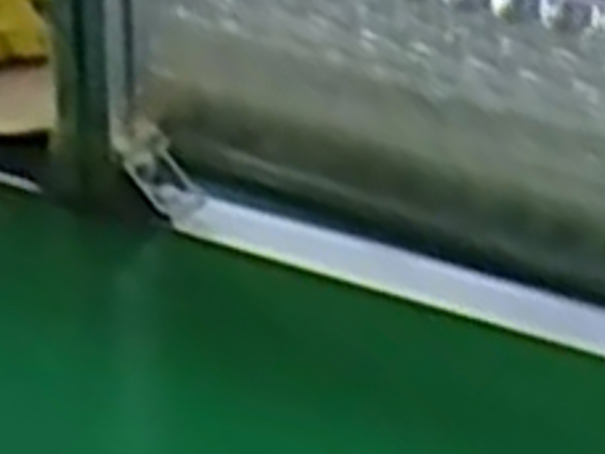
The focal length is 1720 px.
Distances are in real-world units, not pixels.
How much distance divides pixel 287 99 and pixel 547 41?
0.172 m

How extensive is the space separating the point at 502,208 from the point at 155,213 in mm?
205

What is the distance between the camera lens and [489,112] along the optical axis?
961mm

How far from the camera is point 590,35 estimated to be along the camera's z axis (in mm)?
1084

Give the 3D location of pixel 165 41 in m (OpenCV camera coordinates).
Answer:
(-0.080, -0.110, 1.021)

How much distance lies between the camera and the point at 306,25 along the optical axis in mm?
1087

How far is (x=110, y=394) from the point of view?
3.400ft

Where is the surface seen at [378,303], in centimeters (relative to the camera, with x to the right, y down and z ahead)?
(4.3, 4.3, 97.3)

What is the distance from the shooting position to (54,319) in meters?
1.054

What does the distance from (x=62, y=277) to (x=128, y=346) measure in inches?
2.52

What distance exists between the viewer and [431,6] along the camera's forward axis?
113.4 cm

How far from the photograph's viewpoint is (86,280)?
1.038m

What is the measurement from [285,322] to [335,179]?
0.323ft

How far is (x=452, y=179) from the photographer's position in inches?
38.47

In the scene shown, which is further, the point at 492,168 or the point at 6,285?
the point at 6,285

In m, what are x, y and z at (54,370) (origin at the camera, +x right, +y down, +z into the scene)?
(-0.146, 0.084, 1.051)

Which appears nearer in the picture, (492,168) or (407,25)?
(492,168)

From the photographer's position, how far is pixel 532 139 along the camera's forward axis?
0.959 meters

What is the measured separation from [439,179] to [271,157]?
0.126 m

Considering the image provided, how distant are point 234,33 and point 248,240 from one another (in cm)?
12.8

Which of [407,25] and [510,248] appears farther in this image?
[407,25]
